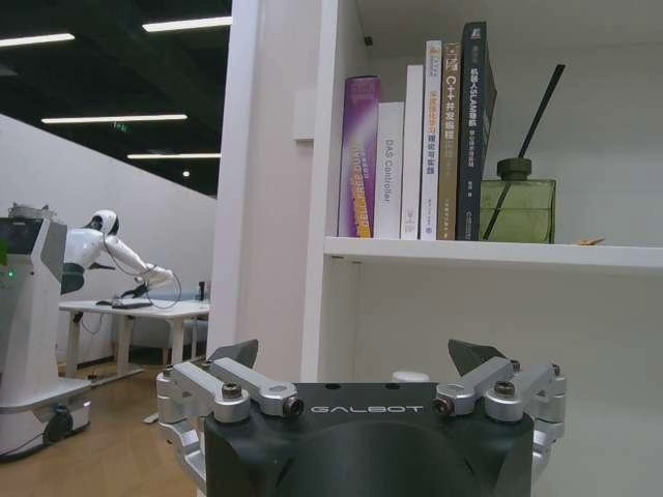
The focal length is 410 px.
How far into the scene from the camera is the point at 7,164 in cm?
323.6

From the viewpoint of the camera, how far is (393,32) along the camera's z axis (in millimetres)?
593

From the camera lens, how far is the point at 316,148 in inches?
16.88

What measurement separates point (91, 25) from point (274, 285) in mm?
4906

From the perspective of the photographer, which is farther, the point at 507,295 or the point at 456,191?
the point at 507,295

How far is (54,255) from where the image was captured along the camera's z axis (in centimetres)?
222.4

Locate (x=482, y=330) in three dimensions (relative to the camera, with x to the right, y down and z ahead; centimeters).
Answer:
(22.4, 11.6, 60.2)

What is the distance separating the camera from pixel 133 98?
6.02m

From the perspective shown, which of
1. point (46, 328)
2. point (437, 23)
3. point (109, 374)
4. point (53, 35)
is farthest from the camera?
point (53, 35)

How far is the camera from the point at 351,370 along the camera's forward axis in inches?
24.28

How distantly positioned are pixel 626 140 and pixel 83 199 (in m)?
4.36

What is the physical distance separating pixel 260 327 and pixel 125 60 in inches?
210.40

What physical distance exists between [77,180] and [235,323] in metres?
3.94

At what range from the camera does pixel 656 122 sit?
0.57 meters

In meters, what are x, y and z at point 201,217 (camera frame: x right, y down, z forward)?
(-1.799, -0.485, 5.589)

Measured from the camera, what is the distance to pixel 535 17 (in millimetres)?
536

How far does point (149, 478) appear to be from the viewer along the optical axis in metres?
1.94

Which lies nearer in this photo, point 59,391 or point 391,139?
point 391,139

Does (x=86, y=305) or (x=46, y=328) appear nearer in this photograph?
(x=46, y=328)

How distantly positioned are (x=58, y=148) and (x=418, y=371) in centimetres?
415.5

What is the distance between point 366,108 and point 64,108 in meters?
7.22

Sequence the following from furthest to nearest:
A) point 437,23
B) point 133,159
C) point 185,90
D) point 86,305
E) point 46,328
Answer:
point 133,159, point 185,90, point 86,305, point 46,328, point 437,23

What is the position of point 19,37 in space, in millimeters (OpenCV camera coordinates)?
(-3403, -2346, 4398)
